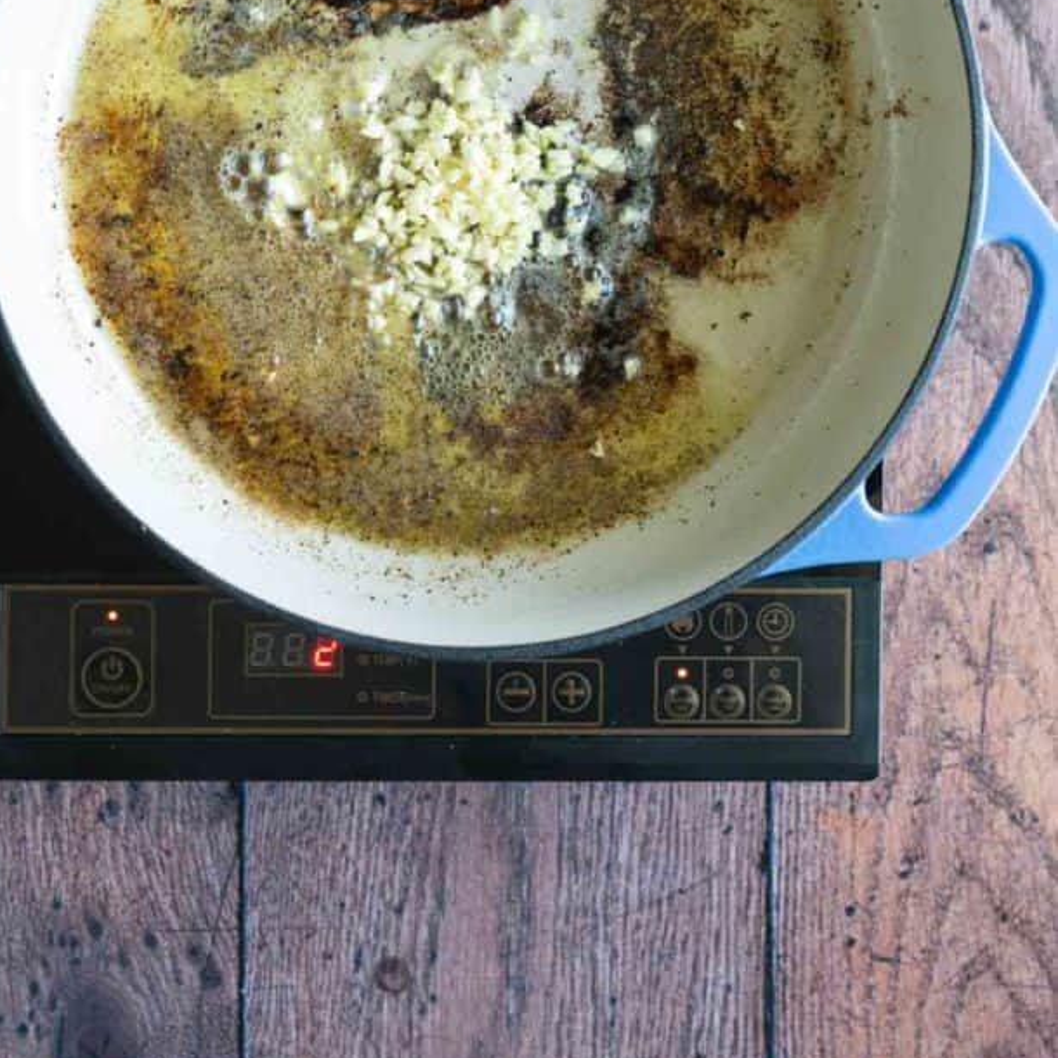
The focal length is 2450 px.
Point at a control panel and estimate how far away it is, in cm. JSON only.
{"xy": [403, 691], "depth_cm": 76.8}
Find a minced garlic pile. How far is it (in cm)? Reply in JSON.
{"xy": [441, 198], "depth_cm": 76.6}
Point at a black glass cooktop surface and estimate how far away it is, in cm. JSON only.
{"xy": [318, 692], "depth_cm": 76.7}
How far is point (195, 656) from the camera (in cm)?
76.7
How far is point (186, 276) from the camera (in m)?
0.785
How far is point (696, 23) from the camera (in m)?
0.787
